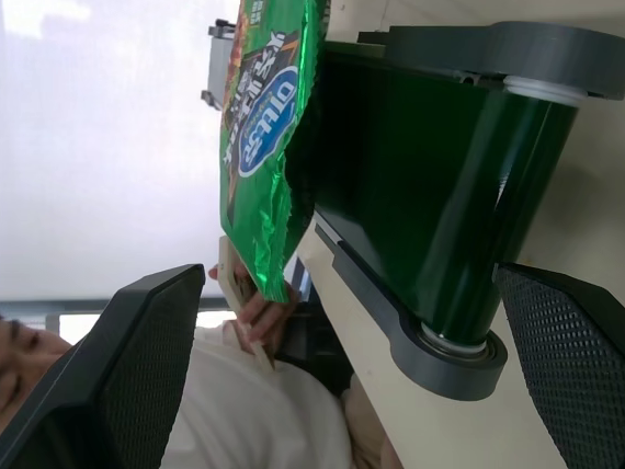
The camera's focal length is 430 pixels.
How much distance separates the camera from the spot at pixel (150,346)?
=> 7.2 centimeters.
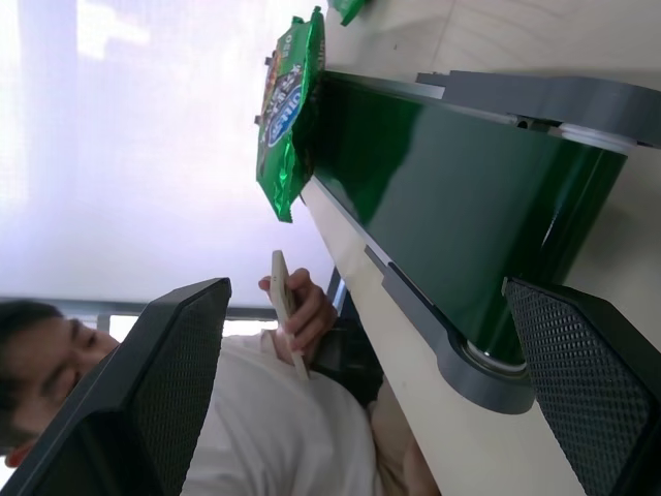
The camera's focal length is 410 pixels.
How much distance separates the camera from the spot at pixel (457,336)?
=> 13.0 centimeters.
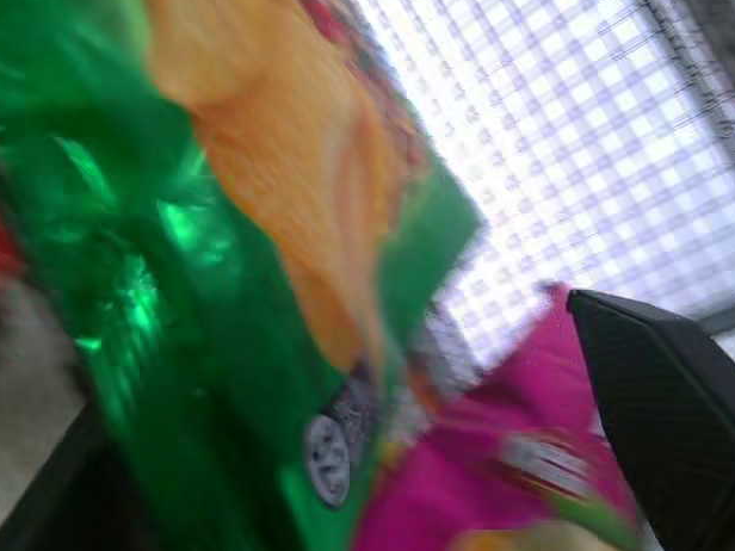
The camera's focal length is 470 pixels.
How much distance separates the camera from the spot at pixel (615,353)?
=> 8.5 centimeters.
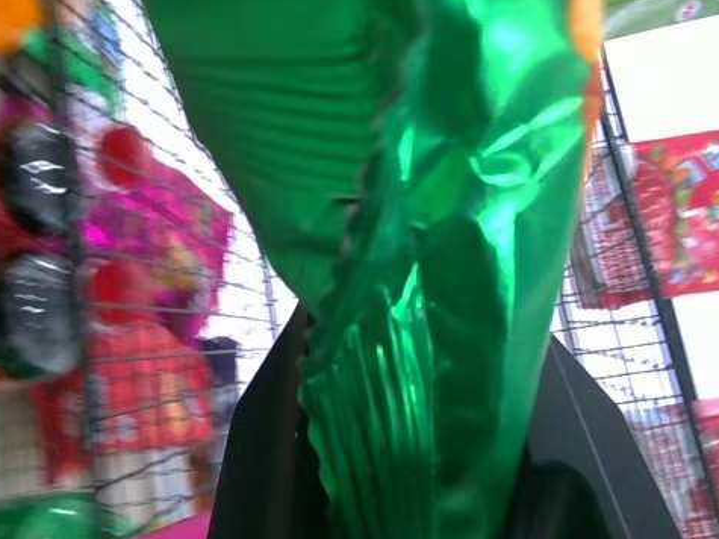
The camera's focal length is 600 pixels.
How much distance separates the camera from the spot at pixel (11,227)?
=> 27.1 centimeters.
